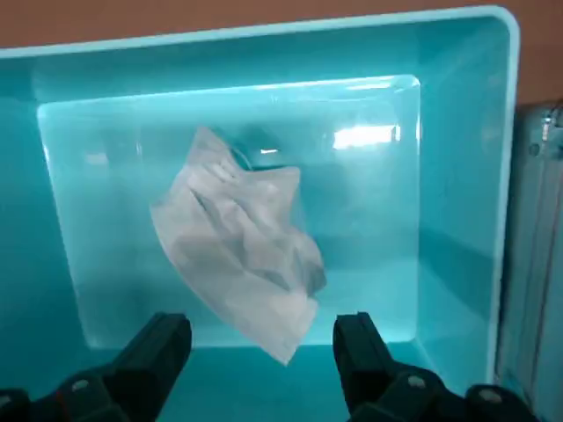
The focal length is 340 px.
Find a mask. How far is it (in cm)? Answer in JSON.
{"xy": [242, 251], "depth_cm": 25.3}
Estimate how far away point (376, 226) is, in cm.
27.1
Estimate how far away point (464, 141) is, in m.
0.20
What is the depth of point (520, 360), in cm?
16.8
